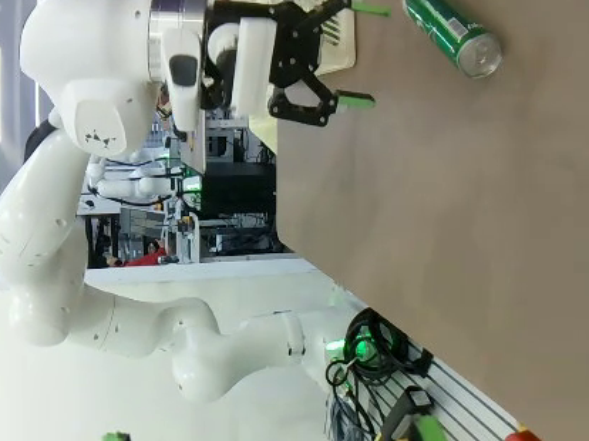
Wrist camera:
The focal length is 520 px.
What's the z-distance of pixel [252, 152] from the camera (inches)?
approx. 130.2 inches
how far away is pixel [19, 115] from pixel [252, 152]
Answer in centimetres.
approx. 204.1 centimetres
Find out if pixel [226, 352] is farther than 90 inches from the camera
no
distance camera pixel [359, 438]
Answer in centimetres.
approx. 100.3 centimetres
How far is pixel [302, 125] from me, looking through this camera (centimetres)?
approx. 99.6 centimetres
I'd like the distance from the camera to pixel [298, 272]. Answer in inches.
approx. 76.7 inches
